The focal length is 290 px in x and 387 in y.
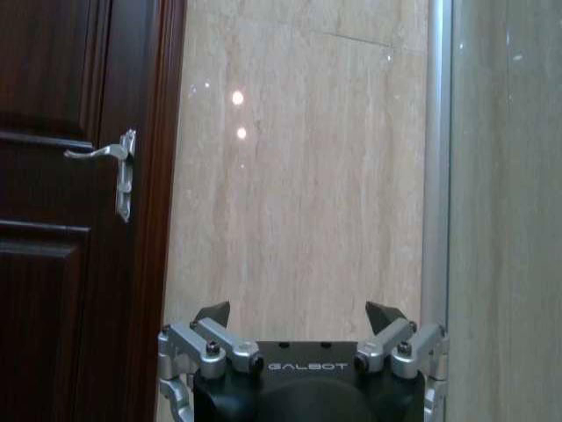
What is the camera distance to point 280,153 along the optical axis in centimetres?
55.0

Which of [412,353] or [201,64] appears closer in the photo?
[412,353]

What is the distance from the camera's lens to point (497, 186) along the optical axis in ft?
1.943

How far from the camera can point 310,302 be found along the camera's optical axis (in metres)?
0.544

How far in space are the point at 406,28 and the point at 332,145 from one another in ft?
0.847

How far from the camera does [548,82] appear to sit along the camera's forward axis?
626 millimetres

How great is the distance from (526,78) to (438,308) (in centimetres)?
43.7

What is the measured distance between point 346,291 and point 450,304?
0.207m

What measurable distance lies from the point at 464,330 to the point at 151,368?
0.594 metres

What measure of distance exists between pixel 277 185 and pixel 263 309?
0.178m

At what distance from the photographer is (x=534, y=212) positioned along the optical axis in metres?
0.610

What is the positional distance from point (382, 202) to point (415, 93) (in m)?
0.192

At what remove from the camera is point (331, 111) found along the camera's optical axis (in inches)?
22.37

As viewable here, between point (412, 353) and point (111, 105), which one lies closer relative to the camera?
point (412, 353)

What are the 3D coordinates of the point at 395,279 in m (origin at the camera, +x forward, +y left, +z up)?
(0.569, -0.225, -0.095)

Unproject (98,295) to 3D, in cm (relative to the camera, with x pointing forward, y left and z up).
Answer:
(57.9, 38.2, -12.3)

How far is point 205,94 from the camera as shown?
1.757 feet

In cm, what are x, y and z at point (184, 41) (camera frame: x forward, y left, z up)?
(53.6, 18.9, 25.0)

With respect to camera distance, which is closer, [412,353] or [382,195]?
[412,353]

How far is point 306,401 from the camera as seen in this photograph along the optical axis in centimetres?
11.3

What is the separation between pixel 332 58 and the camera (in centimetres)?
57.5
